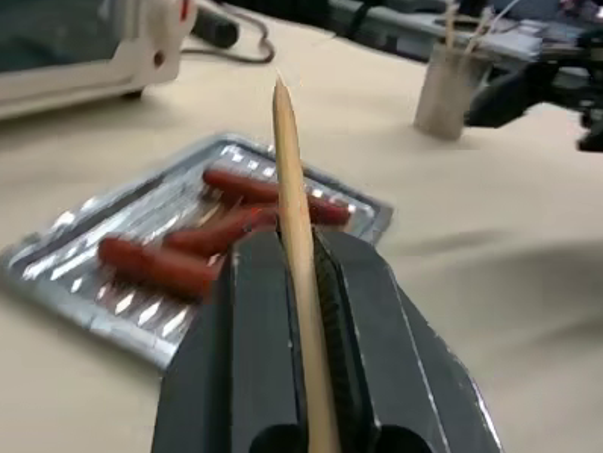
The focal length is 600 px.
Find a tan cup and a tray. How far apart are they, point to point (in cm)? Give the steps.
Tan cup: pixel (455, 71), depth ≈ 54.1 cm
Tray: pixel (50, 268), depth ≈ 27.6 cm
Offset in the image plane ≈ 31.7 cm
Depth offset = 54.1 - 27.6 = 26.5 cm
Distance = √(offset in the image plane² + depth offset²) = √(31.7² + 26.5²) = 41.3 cm
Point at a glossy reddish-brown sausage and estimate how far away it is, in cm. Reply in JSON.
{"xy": [212, 238], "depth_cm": 30.1}
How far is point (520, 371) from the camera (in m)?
0.282
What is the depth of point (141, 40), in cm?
44.9
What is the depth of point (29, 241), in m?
0.287
